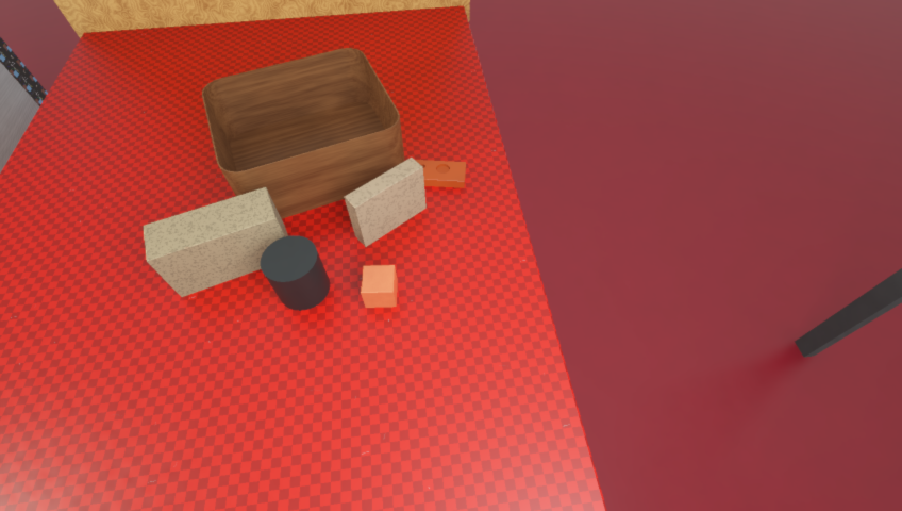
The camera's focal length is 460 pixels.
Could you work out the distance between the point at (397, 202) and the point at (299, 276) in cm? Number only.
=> 13.9
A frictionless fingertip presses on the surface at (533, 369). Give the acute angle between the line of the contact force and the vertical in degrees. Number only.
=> 0
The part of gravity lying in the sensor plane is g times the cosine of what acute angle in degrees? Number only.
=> 55
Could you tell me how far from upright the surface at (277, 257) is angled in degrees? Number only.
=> 90
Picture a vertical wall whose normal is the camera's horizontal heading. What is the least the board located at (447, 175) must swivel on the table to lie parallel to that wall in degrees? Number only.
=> 4
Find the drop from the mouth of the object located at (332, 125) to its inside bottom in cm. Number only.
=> 8.3
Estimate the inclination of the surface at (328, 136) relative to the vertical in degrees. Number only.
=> 90
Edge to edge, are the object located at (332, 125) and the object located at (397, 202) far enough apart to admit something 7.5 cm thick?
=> no
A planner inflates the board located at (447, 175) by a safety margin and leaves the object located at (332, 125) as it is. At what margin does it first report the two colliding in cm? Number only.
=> 1.1
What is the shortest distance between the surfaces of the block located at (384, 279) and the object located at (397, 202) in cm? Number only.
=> 4.7
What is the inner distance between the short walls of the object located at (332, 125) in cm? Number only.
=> 20.3
